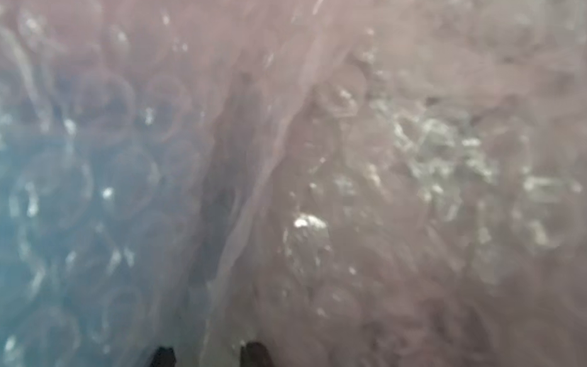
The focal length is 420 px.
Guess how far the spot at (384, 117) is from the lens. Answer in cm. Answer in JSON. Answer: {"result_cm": 8.7}
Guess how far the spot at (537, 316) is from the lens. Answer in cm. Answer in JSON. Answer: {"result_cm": 8.2}
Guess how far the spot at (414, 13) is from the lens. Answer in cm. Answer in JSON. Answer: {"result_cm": 8.3}
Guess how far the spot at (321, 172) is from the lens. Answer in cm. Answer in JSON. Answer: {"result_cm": 9.2}
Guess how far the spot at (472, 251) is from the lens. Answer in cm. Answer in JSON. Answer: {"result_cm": 8.4}
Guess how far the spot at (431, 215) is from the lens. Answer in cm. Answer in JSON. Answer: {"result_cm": 8.6}
